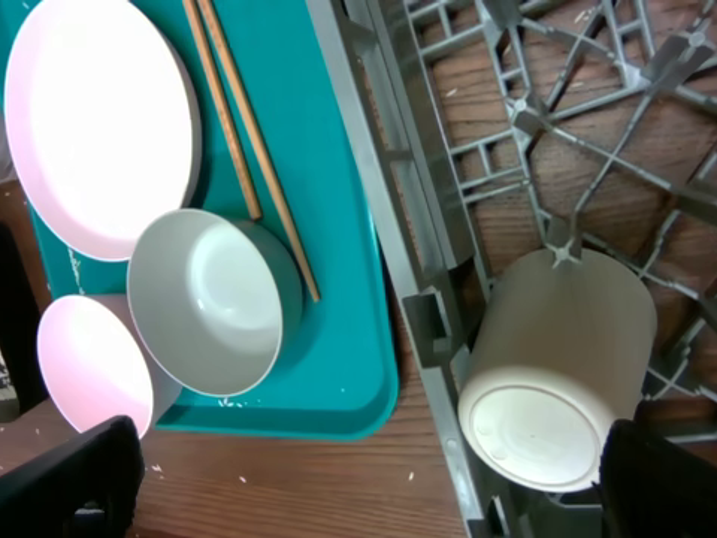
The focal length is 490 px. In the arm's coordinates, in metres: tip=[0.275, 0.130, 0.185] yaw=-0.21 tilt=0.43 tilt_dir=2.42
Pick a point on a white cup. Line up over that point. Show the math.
White cup: at (551, 396)
Where the gripper would land: (498, 259)
Offset right in the image ≈ 0.033 m
Offset up in the image ≈ -0.022 m
Image right, in the arm's axes = (cos(yaw), sin(yaw)) = (cos(-0.21), sin(-0.21)) = (0.978, -0.208)
Image up, in the arm's axes = (-sin(yaw), cos(yaw)) = (0.208, 0.978)
Move = offset right × image right + offset up × image up = 0.033 × (0.978, -0.208) + (-0.022) × (0.208, 0.978) = (0.028, -0.028) m
Target = tip + move = (0.275, 0.130) + (0.028, -0.028) = (0.303, 0.102) m
Length of the move = √(0.028² + (-0.028)²) = 0.040 m
Lined up to begin with (within 0.02 m)? 0.040 ≥ 0.02, so no
